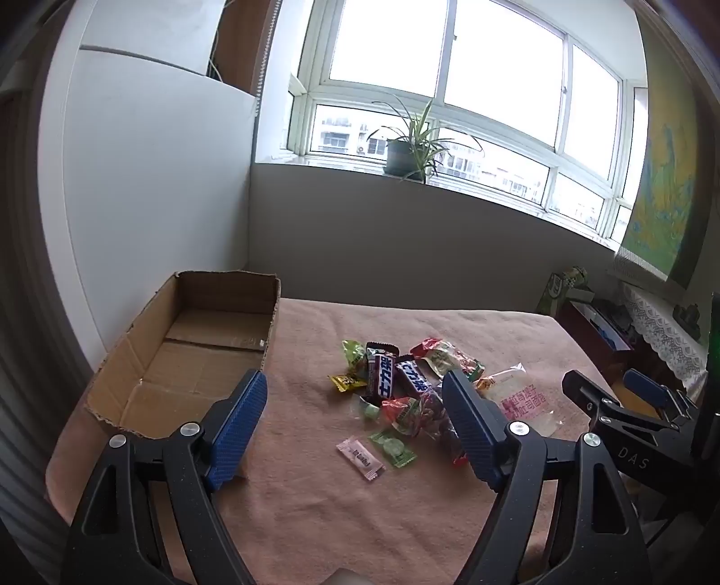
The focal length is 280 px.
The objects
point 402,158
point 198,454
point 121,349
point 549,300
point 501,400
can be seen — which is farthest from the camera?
point 549,300

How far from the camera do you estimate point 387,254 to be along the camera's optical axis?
0.845 meters

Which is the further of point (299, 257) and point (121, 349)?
point (299, 257)

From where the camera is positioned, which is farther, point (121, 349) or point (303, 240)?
point (303, 240)

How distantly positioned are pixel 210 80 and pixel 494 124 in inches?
60.11

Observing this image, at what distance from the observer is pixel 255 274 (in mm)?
365

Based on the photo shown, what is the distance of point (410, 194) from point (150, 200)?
662mm

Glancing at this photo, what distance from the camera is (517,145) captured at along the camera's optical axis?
128.0 cm

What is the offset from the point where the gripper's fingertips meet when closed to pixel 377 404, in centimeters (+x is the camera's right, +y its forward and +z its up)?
(2.6, 15.6, -8.0)

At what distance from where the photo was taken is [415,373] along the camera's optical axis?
0.317 m

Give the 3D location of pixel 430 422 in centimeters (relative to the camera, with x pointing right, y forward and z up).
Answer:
(7.9, 25.9, -12.7)

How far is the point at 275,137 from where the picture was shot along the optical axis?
828mm

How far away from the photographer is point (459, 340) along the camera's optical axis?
41.0 cm

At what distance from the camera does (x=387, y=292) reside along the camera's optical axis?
0.910m

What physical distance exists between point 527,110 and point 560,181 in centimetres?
53.4

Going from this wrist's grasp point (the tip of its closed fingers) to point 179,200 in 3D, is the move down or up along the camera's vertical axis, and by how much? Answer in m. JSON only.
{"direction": "up", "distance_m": 0.207}

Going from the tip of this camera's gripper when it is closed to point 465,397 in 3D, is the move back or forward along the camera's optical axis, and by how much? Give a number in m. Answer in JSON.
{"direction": "back", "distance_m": 0.035}

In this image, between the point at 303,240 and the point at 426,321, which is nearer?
the point at 426,321

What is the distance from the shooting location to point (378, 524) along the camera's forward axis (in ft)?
0.578

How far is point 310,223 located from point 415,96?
1.053 m

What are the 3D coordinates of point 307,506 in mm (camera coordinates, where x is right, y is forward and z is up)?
(-39, 183, -175)

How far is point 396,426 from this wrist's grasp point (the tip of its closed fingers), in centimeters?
16.6

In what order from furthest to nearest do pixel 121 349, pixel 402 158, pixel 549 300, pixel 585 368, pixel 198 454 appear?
1. pixel 549 300
2. pixel 402 158
3. pixel 585 368
4. pixel 121 349
5. pixel 198 454

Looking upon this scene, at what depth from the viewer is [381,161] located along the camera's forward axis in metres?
1.390

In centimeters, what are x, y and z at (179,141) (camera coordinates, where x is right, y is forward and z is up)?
(-28.9, 33.6, 26.0)

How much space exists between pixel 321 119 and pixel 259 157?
2.589ft

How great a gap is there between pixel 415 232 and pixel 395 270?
137mm
